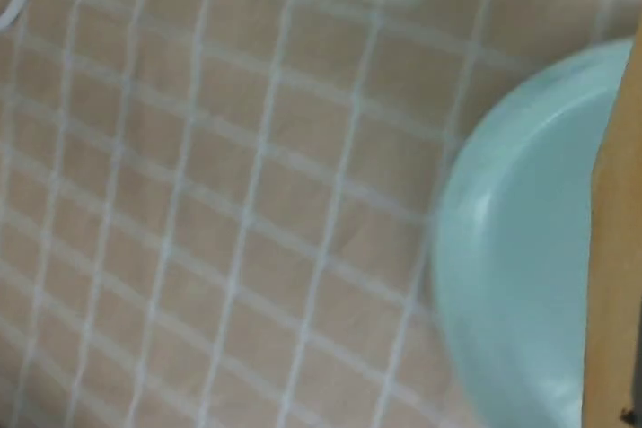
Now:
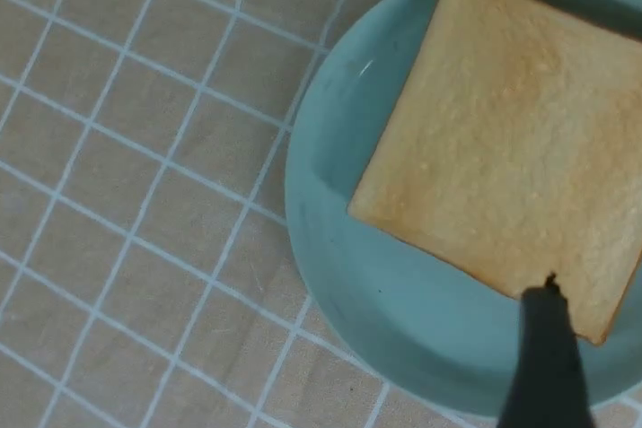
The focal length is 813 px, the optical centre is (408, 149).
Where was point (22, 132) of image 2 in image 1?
[188, 230]
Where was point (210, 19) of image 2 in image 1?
[333, 111]
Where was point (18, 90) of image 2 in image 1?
[176, 189]
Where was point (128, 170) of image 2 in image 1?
[285, 269]
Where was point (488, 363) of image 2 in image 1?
out of view
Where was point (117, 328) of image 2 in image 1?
[303, 422]
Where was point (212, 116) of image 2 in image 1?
[356, 212]
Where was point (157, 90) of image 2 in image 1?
[296, 187]
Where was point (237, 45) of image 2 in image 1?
[363, 137]
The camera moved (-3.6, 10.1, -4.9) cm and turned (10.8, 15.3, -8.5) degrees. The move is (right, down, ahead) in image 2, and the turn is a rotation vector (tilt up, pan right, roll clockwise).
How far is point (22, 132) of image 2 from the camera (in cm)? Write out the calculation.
Match in image 1: (188, 230)
Lens distortion: small
Corrected for the turn = (188, 230) rotated by (-10.8, -15.3, 8.5) degrees = (-108, 353)
Parallax in y = 353 − 132 = 221 px
Pixels from centre = 353 − 149 = 204 px
Depth = (focal length × move down − pixels from centre × move ahead) ÷ parallax = (813 × 10.1 − 204 × (-4.9)) ÷ 221 = (8211.3 − (-999.6)) ÷ 221 = 9210.9 ÷ 221 = 41.7 cm
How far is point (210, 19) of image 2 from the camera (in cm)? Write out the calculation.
Match in image 1: (333, 111)
Lens distortion: small
Corrected for the turn = (333, 111) rotated by (-10.8, -15.3, 8.5) degrees = (97, 239)
Parallax in y = 239 − 19 = 220 px
Pixels from centre = 239 − 149 = 90 px
Depth = (focal length × move down − pixels from centre × move ahead) ÷ parallax = (813 × 10.1 − 90 × (-4.9)) ÷ 220 = (8211.3 − (-441)) ÷ 220 = 8652.3 ÷ 220 = 39.3 cm
